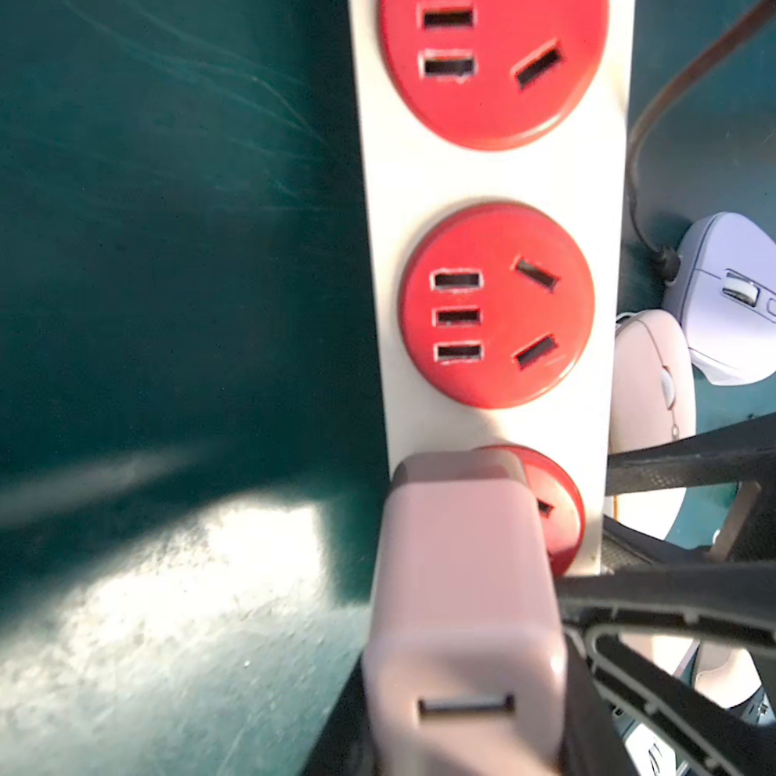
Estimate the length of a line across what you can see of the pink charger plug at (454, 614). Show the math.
Actual size ≈ 2.3 cm
Opposite edges: (372, 614), (559, 614)
Size in the image = 559 - 372 = 187 px
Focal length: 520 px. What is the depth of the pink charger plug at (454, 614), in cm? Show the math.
Depth = focal length * actual size / size in the image = 520 * 2.3 / 187 = 6.4 cm
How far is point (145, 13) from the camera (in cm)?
8.1
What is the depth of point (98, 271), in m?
0.084
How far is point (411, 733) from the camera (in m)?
0.066
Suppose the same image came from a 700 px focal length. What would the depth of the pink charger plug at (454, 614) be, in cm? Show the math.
Depth = focal length * actual size / size in the image = 700 * 2.3 / 187 = 8.6 cm
